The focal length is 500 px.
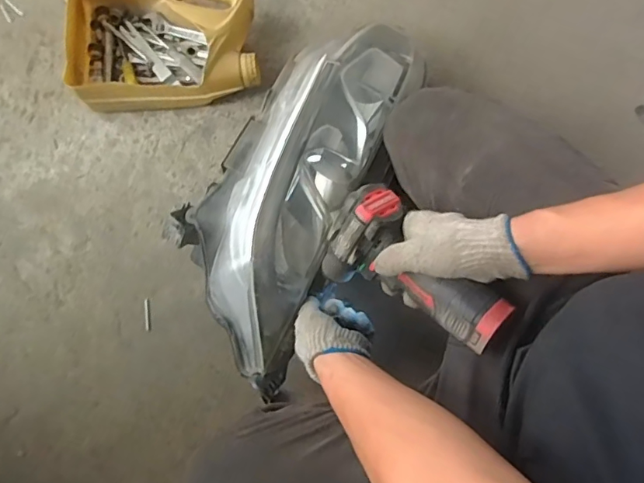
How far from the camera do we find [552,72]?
84.0 centimetres

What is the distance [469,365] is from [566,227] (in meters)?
0.158

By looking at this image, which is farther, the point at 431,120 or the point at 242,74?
the point at 242,74

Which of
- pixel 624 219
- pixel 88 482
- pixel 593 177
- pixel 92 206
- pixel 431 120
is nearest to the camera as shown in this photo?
pixel 624 219

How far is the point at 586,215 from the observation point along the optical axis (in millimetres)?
407

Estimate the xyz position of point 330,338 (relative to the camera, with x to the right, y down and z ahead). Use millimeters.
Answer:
(9, 104, 527)

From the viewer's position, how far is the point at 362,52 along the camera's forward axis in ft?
2.449

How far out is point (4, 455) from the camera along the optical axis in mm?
718

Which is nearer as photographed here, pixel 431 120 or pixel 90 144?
pixel 431 120

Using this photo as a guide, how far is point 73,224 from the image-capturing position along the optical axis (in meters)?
0.789

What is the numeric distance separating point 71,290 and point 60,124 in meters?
0.281

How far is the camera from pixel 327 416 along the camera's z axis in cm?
48.0

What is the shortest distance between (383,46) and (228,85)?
25.2cm

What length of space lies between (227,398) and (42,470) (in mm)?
273

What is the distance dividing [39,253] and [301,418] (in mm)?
538

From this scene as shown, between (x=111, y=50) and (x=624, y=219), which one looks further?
(x=111, y=50)

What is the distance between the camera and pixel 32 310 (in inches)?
29.80

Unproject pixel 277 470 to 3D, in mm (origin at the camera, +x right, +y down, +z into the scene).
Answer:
(-38, 199, 432)

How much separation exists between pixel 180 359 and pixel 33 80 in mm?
535

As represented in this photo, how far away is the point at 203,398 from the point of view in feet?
2.424

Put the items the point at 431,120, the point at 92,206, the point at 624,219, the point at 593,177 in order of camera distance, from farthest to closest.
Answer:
the point at 92,206
the point at 431,120
the point at 593,177
the point at 624,219

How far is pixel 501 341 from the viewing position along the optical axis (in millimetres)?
461

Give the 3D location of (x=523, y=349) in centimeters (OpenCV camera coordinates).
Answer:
(17.9, 9.5, 43.6)
